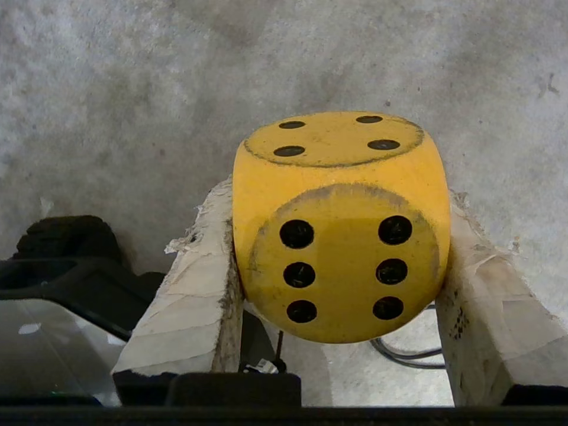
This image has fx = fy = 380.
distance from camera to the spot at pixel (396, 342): 61 cm
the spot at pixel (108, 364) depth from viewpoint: 32 cm
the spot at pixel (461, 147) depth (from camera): 48 cm
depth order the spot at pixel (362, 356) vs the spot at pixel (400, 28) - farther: the spot at pixel (362, 356)
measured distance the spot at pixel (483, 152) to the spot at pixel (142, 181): 46 cm
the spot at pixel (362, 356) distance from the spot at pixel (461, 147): 37 cm
